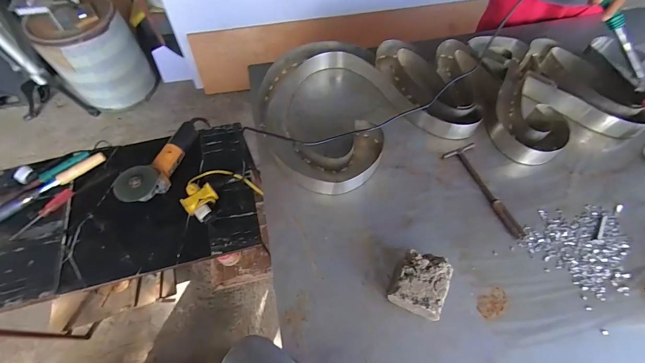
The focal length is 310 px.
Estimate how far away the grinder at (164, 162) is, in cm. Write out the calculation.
Edges: (115, 197), (209, 123)
Physical span across the line of sight ≈ 33.0 cm
Apparent span = √((209 - 115)² + (197 - 123)²) = 120 px
Distance = focal length · physical span / apparent span = 310 · 33.0 / 120 = 85.2 cm
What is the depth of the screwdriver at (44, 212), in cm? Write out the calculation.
Edges: (9, 239), (74, 192)
Physical span across the line of sight ≈ 21.1 cm
Apparent span = √((74 - 9)² + (239 - 192)²) = 80 px
Distance = focal length · physical span / apparent span = 310 · 21.1 / 80 = 81.8 cm
